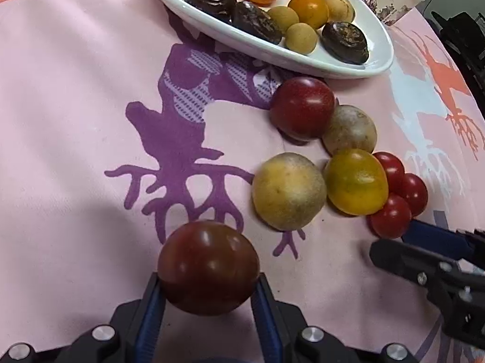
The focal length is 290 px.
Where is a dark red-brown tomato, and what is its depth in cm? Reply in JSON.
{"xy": [208, 267], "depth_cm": 9.7}
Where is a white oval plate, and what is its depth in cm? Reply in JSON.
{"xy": [379, 49], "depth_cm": 22.2}
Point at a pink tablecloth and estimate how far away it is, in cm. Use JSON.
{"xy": [19, 134], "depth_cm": 13.9}
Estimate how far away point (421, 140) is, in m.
0.22
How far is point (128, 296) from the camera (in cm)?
12.8
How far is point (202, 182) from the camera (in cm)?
15.6
